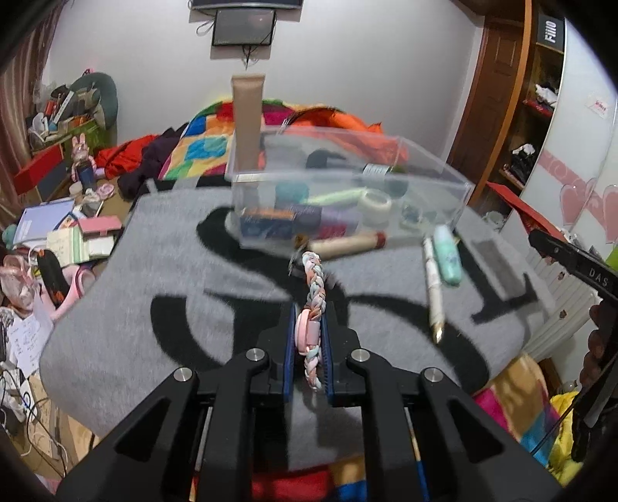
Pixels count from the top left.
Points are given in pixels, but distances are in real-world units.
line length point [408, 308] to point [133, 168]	45 inches
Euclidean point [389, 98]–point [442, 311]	82 inches
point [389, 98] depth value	65 inches
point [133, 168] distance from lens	32 inches
